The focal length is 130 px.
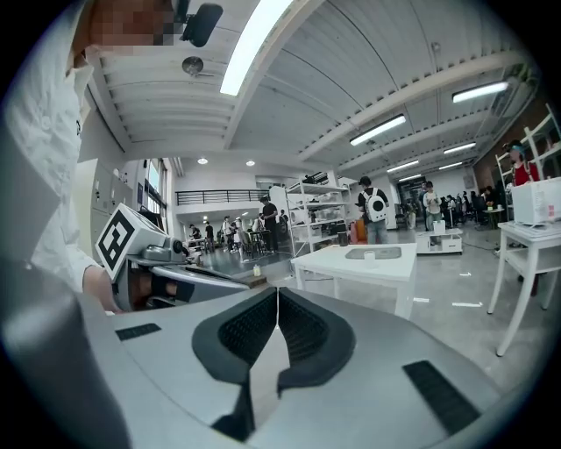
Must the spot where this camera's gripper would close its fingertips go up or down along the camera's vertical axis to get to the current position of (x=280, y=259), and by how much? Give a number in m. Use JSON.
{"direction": "down", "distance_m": 0.909}

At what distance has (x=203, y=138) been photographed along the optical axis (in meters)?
2.145

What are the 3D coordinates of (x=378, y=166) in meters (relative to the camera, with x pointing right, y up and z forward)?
(4.211, 2.408, 4.646)

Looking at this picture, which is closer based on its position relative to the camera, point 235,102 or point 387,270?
point 387,270

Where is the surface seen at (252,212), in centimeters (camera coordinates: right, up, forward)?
(-166.4, 60.9, 809.1)

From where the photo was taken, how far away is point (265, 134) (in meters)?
2.461

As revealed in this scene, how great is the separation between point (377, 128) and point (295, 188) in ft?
6.805

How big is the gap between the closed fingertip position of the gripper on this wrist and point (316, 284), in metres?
2.401

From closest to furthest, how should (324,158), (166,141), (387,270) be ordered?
1. (387,270)
2. (166,141)
3. (324,158)

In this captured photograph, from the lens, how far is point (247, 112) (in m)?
1.804

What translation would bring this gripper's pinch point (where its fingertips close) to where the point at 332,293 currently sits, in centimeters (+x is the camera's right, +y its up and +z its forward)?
(81.2, -102.6, 168.9)

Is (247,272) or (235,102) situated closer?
(235,102)

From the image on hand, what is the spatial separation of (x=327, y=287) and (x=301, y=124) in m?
3.067

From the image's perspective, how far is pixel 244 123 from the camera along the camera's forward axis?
2035mm

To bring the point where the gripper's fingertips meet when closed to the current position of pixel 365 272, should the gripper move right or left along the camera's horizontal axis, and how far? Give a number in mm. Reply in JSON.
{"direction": "right", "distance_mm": 432}

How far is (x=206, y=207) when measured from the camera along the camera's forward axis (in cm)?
716.7

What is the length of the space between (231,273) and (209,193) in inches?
242.21

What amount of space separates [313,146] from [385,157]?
319.7 cm

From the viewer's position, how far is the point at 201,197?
7071 millimetres

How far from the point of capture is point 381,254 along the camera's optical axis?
0.725 m

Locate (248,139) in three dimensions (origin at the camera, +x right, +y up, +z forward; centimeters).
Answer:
(-67.1, 177.9, 254.3)

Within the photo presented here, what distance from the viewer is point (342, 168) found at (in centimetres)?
443.8

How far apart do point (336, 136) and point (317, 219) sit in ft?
6.369

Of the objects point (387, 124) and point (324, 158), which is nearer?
point (387, 124)

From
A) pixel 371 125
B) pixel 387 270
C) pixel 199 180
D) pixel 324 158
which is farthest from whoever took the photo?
pixel 199 180

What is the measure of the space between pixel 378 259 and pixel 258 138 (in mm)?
2952

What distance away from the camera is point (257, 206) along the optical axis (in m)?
8.143
